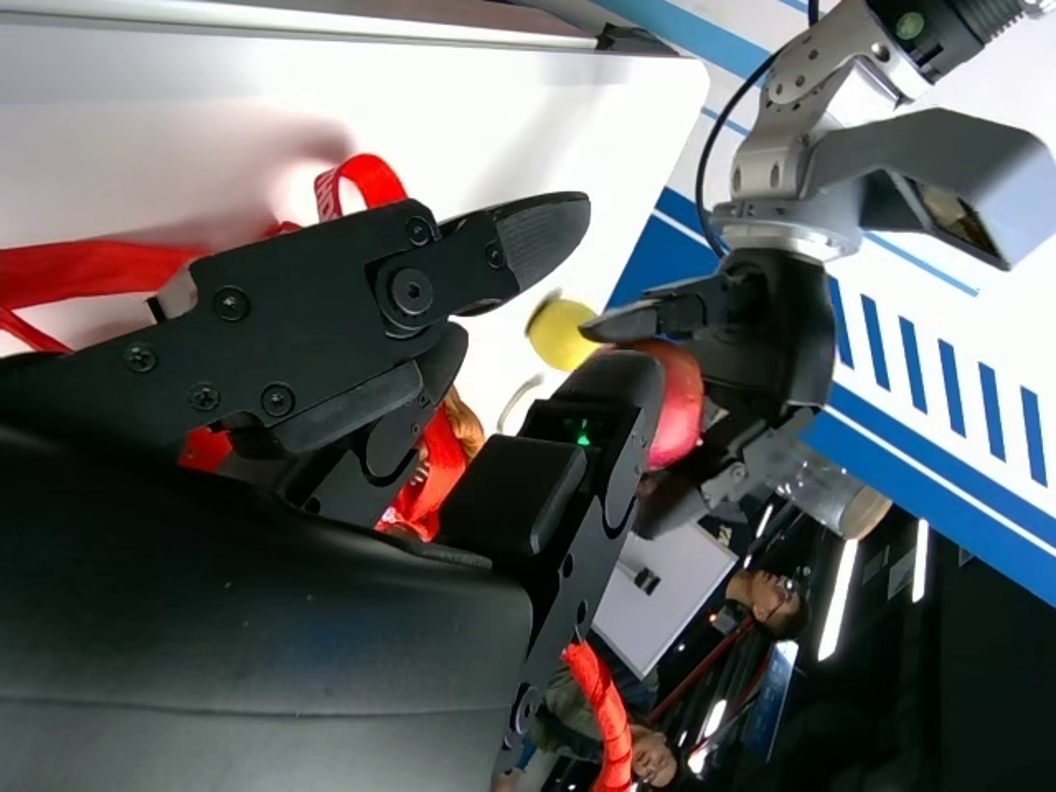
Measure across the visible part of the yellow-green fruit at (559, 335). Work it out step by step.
True size ≈ 5.7 cm
Opposite edges: (539, 356), (588, 307)
Size in the image = √((588 - 539)² + (356 - 307)²) = 69 px
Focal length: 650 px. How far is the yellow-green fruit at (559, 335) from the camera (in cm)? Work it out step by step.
Depth = focal length · true size / size in the image = 650 · 5.7 / 69 = 53.7 cm
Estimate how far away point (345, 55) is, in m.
0.217
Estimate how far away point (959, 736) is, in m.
3.128
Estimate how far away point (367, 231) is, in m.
0.084
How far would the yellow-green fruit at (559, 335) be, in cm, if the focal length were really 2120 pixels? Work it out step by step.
Depth = focal length · true size / size in the image = 2120 · 5.7 / 69 = 175.1 cm
